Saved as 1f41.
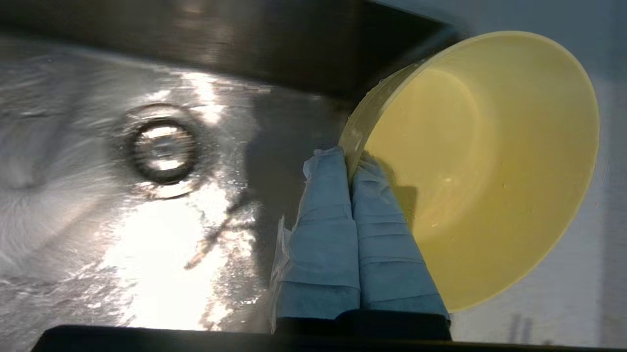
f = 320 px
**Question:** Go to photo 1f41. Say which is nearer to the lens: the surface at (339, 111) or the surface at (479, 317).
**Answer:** The surface at (479, 317), it seems.

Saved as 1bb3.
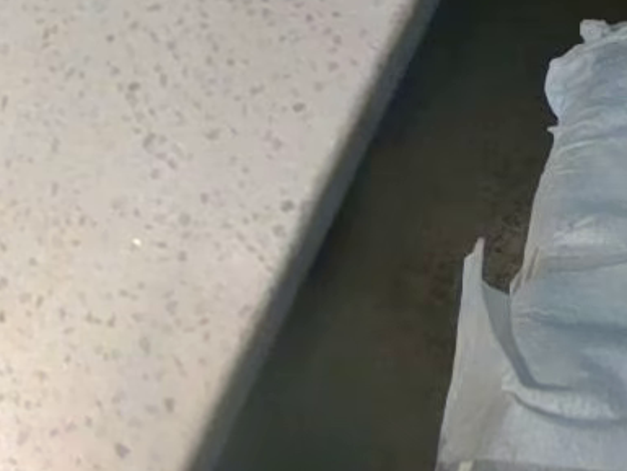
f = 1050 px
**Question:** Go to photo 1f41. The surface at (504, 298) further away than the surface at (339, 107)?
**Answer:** no

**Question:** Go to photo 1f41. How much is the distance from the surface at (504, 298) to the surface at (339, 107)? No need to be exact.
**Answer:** Close to 31cm.

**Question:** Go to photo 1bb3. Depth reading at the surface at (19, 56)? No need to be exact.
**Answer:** 37cm from the camera.

